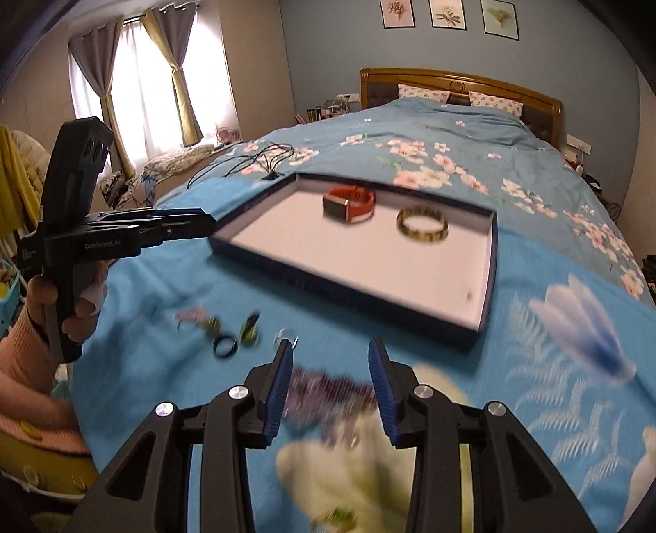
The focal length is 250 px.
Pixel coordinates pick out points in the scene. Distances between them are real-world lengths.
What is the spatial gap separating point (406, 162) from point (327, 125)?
36.44 inches

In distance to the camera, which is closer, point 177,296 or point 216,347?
point 216,347

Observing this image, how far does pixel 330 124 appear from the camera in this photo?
123.9 centimetres

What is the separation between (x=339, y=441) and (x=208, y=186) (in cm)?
54.3

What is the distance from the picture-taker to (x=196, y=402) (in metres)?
0.15

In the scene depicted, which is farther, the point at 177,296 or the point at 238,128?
the point at 238,128

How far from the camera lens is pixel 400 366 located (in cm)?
9.1

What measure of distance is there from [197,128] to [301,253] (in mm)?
2604

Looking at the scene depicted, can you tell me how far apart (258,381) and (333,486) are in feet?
0.30

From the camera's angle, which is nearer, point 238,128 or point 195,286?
point 195,286

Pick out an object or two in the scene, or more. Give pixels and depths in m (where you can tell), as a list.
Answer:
- orange watch (348, 203): 0.285 m
- tortoiseshell bangle (422, 225)
- blurred purple bracelet (328, 387)
- dark-rimmed white tray (490, 262)

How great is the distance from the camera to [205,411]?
7.1cm

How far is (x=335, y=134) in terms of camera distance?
1.01 metres

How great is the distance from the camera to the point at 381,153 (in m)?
0.60

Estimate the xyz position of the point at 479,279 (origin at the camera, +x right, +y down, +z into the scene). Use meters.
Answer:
(0.145, -0.005, 0.213)

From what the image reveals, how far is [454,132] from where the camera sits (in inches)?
39.45

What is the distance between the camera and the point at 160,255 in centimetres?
30.5

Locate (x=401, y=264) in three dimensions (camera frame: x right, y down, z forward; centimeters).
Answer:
(7.0, -1.9, 23.8)
